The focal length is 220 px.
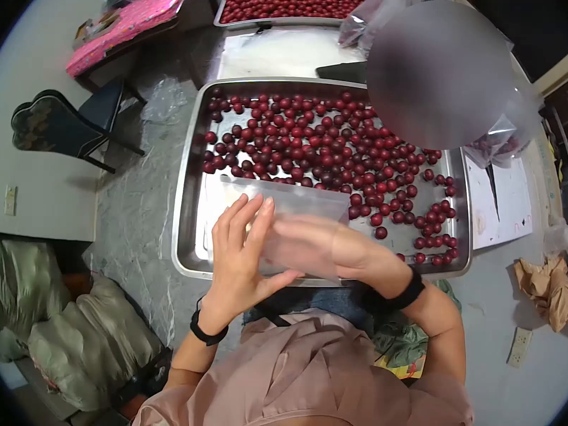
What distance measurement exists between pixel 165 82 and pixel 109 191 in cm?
94.2

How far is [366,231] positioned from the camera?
389 mm

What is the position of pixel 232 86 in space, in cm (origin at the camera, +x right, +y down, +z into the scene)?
(-11.0, -26.6, 39.6)

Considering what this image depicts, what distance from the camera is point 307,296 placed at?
587mm

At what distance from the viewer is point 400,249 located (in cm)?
37.6

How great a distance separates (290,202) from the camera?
0.254 m

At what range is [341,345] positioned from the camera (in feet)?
1.062

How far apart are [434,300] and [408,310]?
4.0cm

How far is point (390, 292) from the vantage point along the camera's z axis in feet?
0.769

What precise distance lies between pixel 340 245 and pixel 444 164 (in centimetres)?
40.3

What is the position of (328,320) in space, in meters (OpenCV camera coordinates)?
(0.104, 0.254, 0.463)

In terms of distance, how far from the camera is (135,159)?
1.299 meters

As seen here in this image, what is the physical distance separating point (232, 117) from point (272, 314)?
45.6cm

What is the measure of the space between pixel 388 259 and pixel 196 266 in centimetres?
30.6

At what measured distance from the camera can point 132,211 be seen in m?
1.244

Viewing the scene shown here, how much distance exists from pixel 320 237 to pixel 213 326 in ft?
0.628

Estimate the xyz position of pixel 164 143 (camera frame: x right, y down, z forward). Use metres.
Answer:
(-0.887, -0.510, 1.389)

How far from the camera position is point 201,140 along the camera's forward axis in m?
0.392
